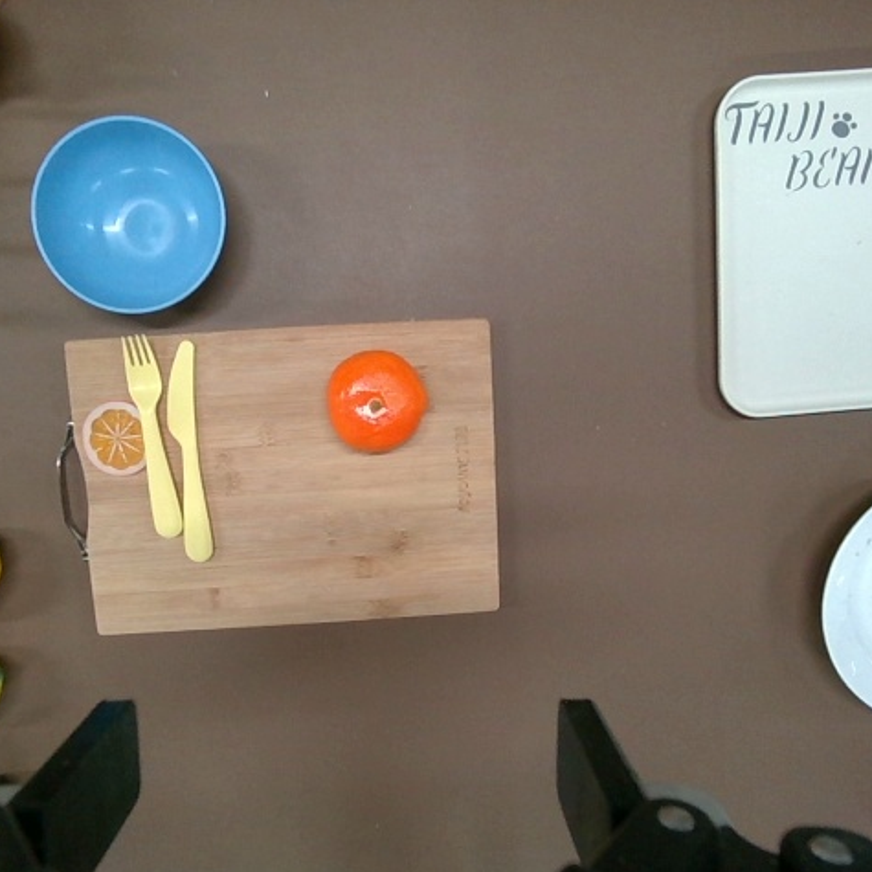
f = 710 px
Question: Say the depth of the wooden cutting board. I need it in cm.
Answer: 56.9 cm

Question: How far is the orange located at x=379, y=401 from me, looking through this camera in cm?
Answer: 49.9 cm

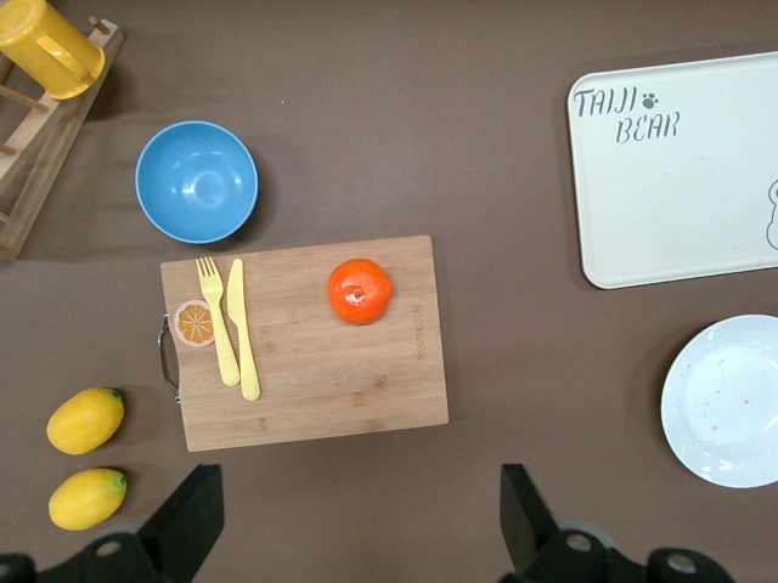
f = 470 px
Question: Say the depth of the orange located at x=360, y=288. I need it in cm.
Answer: 51.6 cm

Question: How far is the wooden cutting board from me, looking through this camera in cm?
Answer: 58.1 cm

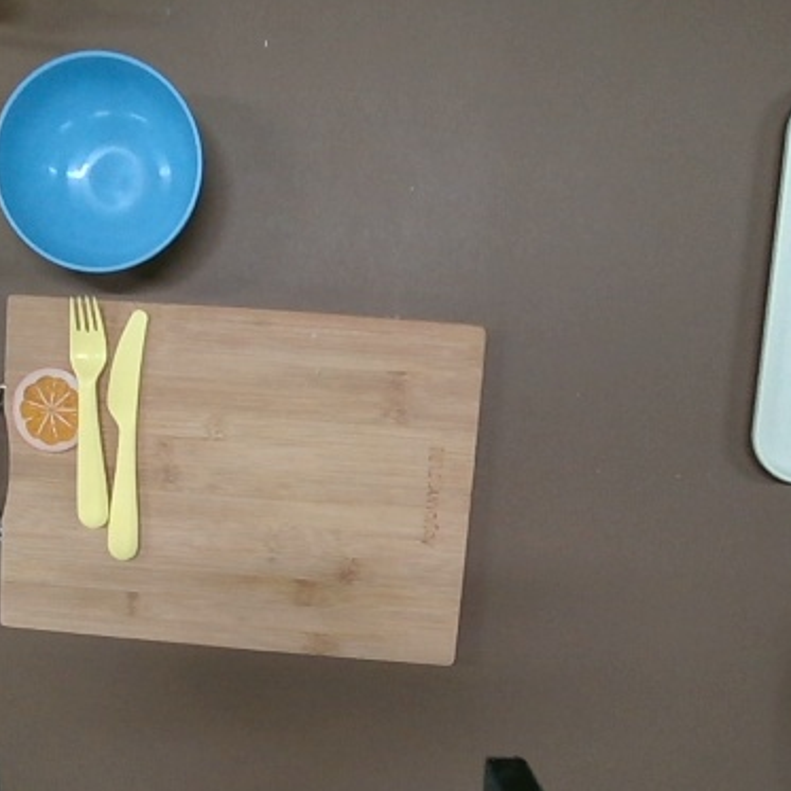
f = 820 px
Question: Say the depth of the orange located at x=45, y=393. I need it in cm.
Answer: 56.8 cm

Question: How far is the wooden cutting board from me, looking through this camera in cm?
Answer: 56.2 cm

